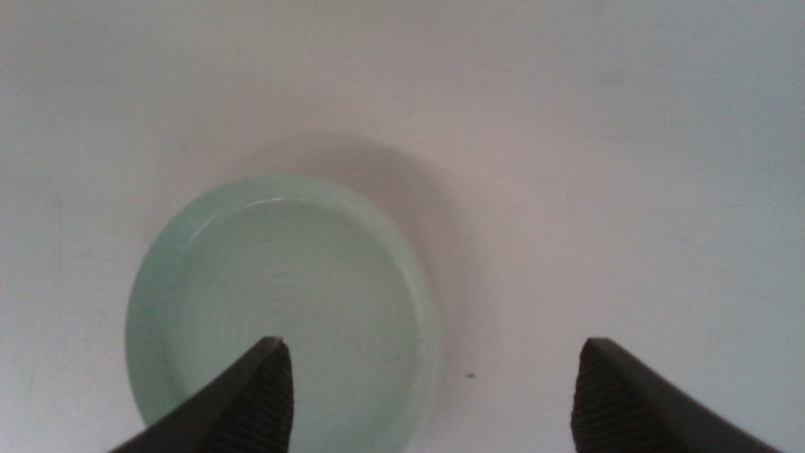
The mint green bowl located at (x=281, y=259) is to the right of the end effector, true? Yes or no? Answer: no
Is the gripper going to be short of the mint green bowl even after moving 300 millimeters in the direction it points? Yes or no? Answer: no
